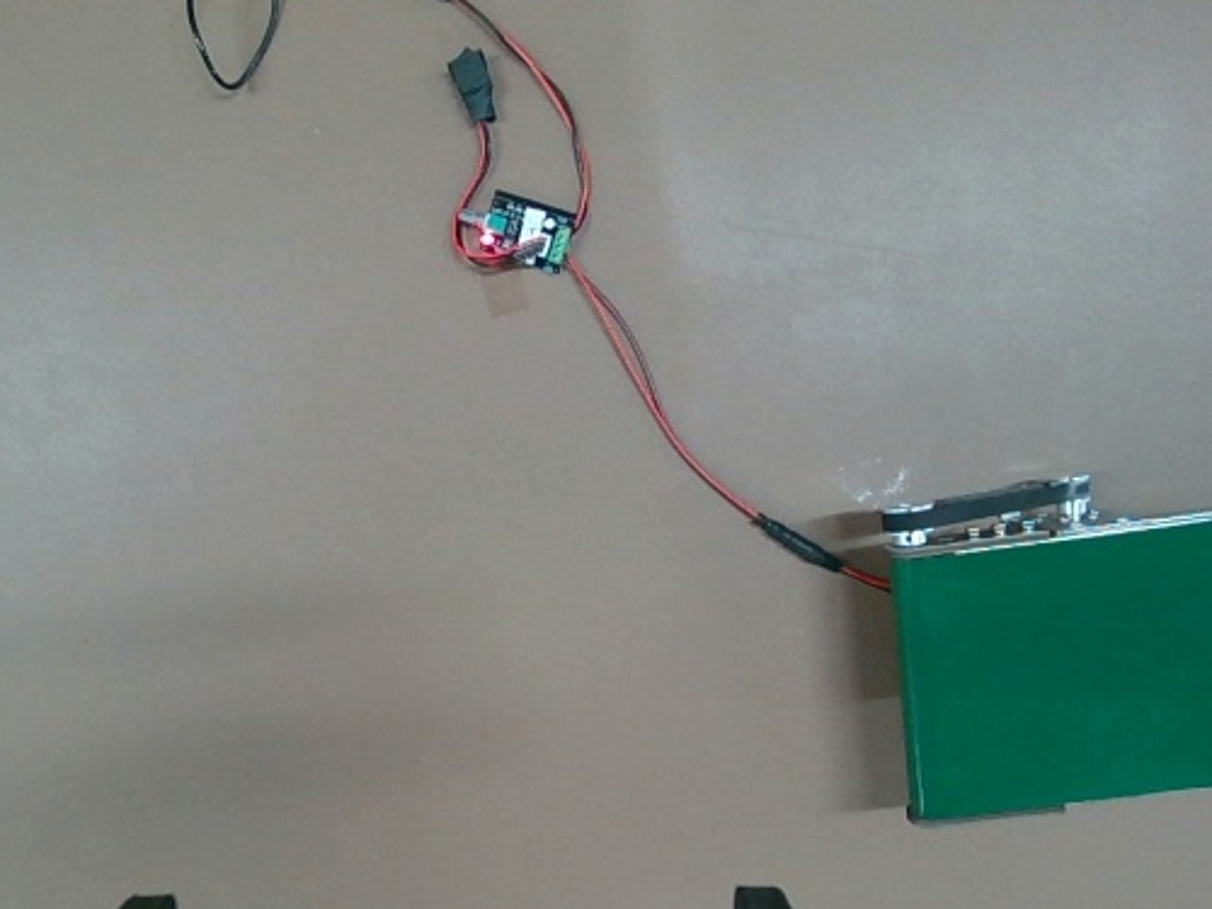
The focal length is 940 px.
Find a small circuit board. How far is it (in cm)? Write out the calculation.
Position in the image: (517, 221)
Opposite edges: (483, 217), (568, 245)
Size in pixels = √((568 - 483)² + (245 - 217)²) = 89 px
Real size ≈ 5.1 cm
Distance from the camera = focal length × real size / size in pixels = 940 × 5.1 / 89 = 53.9 cm
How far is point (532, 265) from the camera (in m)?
0.546
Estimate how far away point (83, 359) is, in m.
0.568
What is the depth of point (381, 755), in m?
0.599
